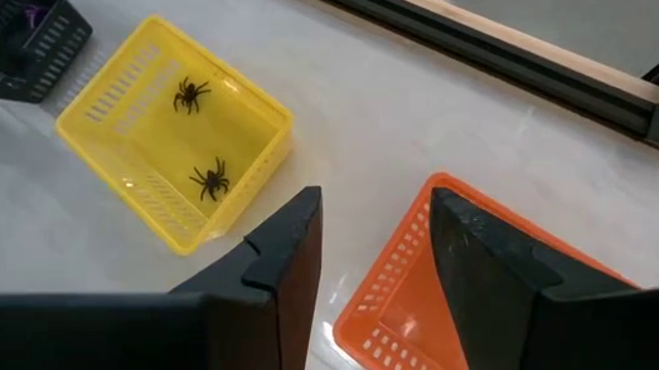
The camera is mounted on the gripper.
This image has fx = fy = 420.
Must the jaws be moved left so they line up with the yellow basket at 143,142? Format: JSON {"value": true}
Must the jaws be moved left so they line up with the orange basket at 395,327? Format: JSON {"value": false}
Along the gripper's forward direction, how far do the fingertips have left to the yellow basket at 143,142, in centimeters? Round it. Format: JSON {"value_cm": 22}
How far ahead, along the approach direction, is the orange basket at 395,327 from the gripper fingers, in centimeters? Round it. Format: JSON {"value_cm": 11}
